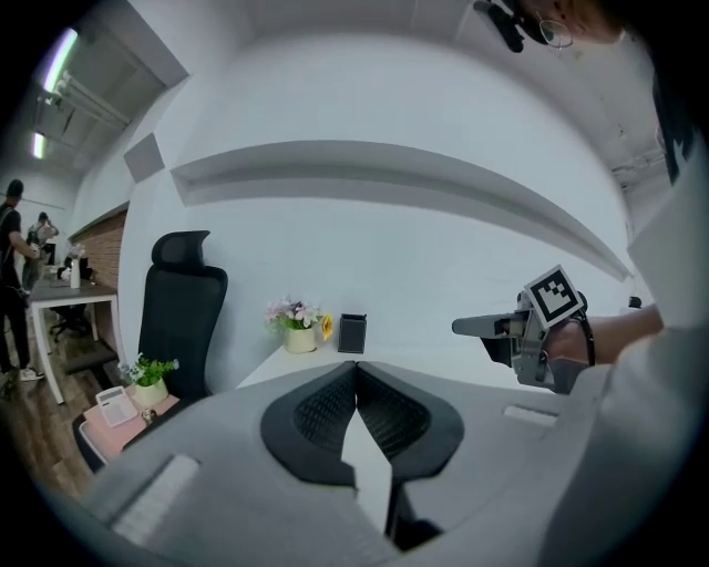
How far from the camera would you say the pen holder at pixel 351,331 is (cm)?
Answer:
Around 54.9 cm.
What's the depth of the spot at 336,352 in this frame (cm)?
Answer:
Close to 54.5 cm.
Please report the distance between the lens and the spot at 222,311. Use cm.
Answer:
Estimated at 64.7 cm.
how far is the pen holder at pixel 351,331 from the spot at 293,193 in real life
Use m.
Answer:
~0.605 m
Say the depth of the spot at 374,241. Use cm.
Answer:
Close to 63.7 cm.
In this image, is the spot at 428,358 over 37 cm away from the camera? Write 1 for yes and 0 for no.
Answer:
1
